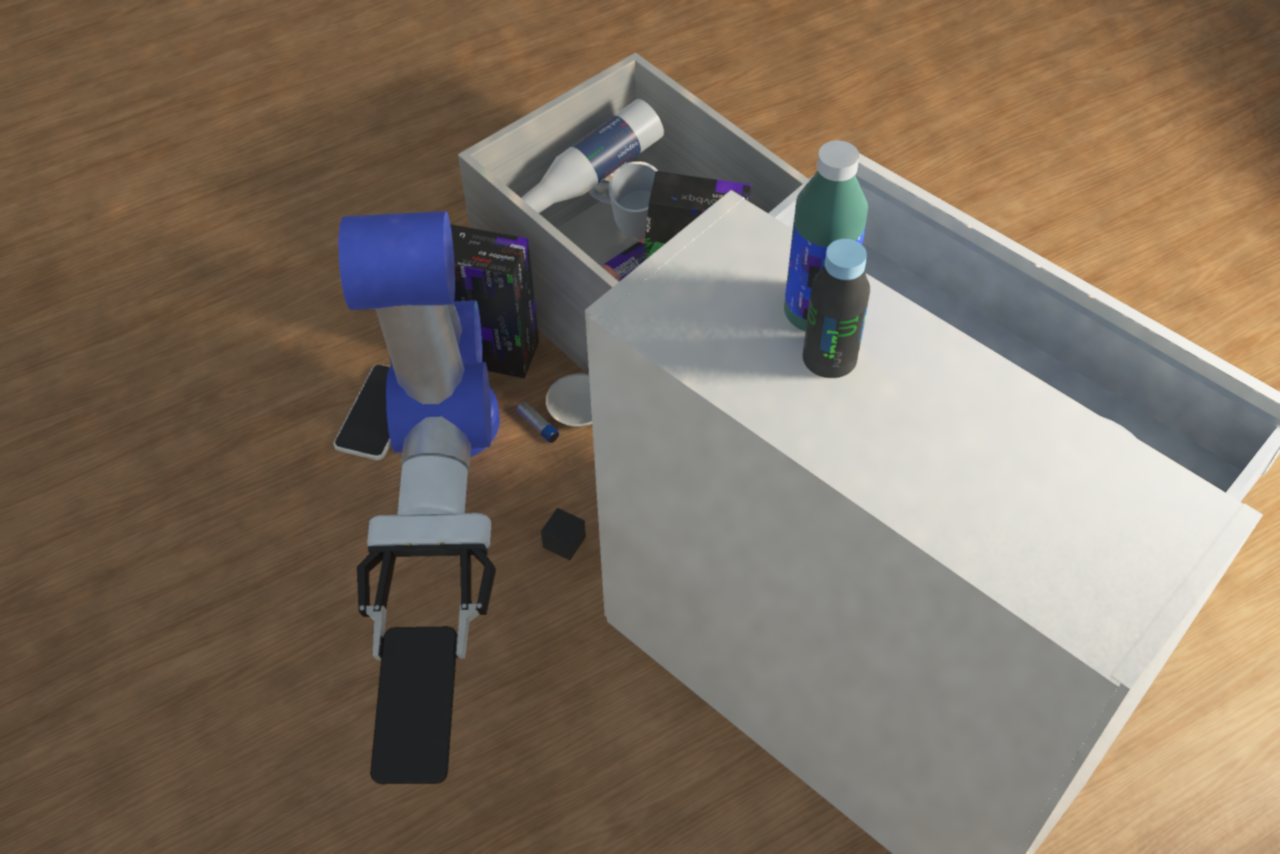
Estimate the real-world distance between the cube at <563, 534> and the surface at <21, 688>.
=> 0.64 m.
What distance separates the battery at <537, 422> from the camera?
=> 1.75 m.
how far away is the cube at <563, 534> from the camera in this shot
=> 1.63 m.
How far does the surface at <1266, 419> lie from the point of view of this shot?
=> 1.14 m.
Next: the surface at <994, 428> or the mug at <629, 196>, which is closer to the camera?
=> The surface at <994, 428>.
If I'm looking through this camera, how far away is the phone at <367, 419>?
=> 1.77 m.
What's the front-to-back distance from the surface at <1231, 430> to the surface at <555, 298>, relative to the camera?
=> 0.59 m.
